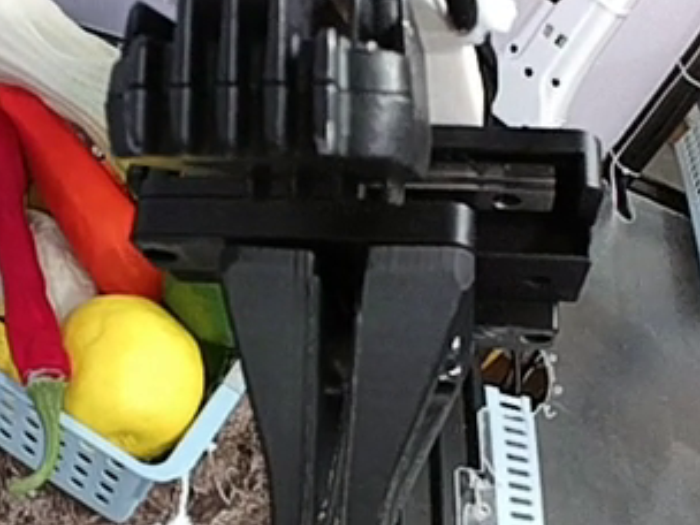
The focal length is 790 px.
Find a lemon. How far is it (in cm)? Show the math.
Position in the image: (137, 362)
Opposite edges: (65, 327), (193, 413)
Size in pixels = √((193 − 65)² + (413 − 327)²) = 154 px
True size ≈ 7.0 cm
Depth = focal length × true size ÷ size in pixels = 790 × 7.0 ÷ 154 = 35.9 cm
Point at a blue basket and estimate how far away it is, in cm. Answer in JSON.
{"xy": [97, 475], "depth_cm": 35.9}
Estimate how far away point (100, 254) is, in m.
0.407
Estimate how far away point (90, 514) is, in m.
0.394
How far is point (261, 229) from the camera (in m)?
0.158
